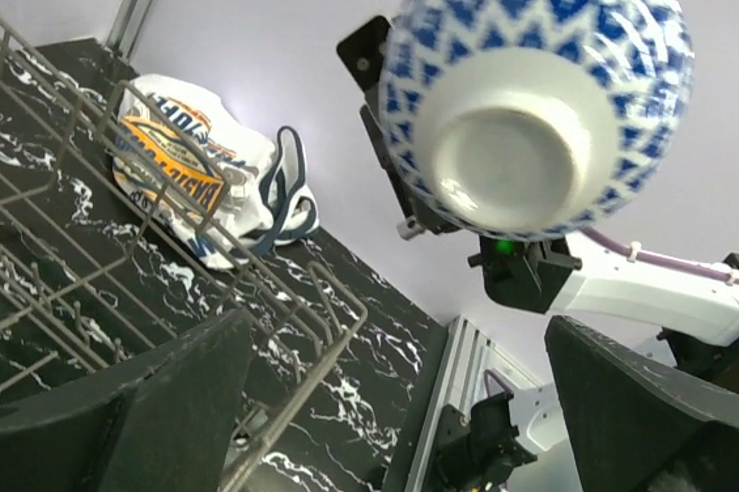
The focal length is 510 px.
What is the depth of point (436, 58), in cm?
16.5
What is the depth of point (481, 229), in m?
0.193
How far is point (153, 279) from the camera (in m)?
0.587
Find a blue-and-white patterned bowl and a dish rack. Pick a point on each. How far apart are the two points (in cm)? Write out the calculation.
Blue-and-white patterned bowl: pixel (535, 79), depth ≈ 15.2 cm
Dish rack: pixel (68, 302), depth ≈ 50.9 cm
Difference across the image ≈ 39.3 cm
Depth difference = 50.9 − 15.2 = 35.7 cm
Straight-line distance = √(difference across the image² + depth difference²) = √(39.3² + 35.7²) = 53.1 cm
